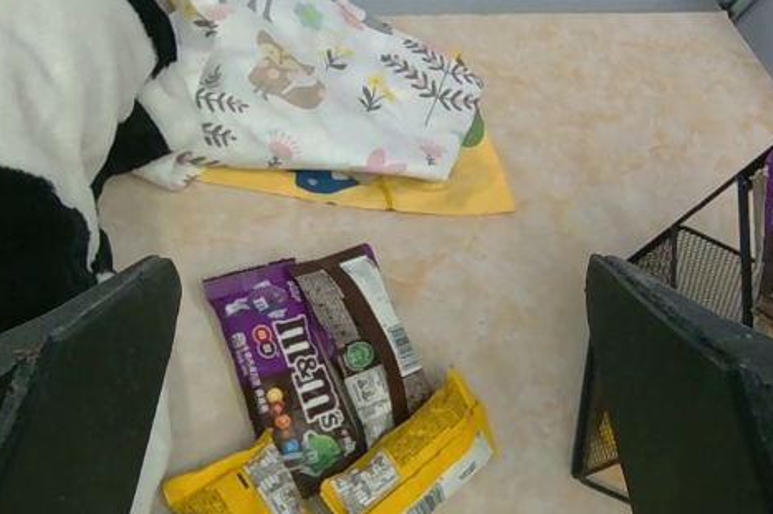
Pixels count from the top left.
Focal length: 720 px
(1) width of the small dark packet @ (341, 283)?
Solution: 4.6 cm
(2) Determine the distance from the purple packet @ (278, 339) to the yellow packet @ (429, 455).
Solution: 11.2 cm
(3) Could you estimate how far the small dark packet @ (341, 283) is from the camera?
Solution: 46.4 cm
(4) How long is the small dark packet @ (341, 283), as best you can tell?
Solution: 11.5 cm
